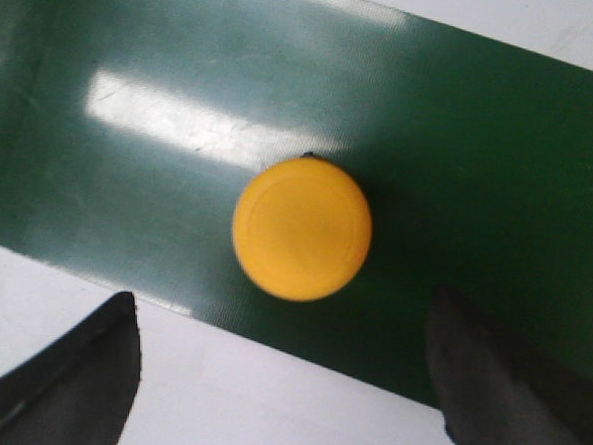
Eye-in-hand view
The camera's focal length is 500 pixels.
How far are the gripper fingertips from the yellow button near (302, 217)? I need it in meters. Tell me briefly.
The distance separating the yellow button near (302, 217) from the fingertips is 0.036 meters.

